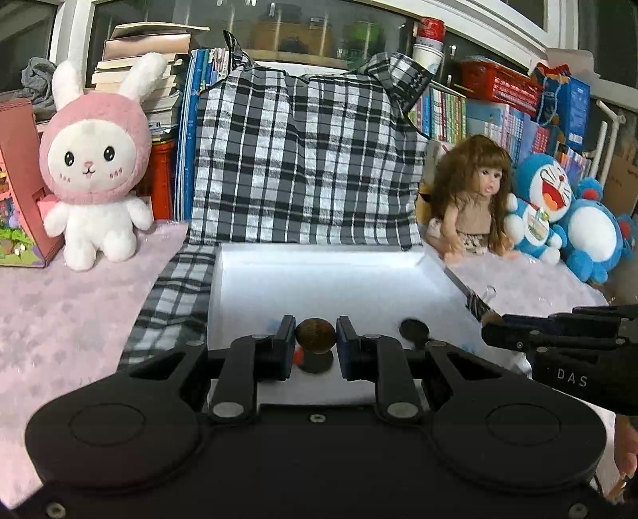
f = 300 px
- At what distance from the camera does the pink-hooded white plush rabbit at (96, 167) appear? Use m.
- 0.279 meters
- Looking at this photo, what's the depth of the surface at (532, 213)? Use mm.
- 521 millimeters
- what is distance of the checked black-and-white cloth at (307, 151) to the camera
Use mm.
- 462 millimeters
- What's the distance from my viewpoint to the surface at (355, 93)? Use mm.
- 454 millimeters
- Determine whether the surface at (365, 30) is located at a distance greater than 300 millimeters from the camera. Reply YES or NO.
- YES
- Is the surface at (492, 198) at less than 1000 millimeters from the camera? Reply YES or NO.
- YES
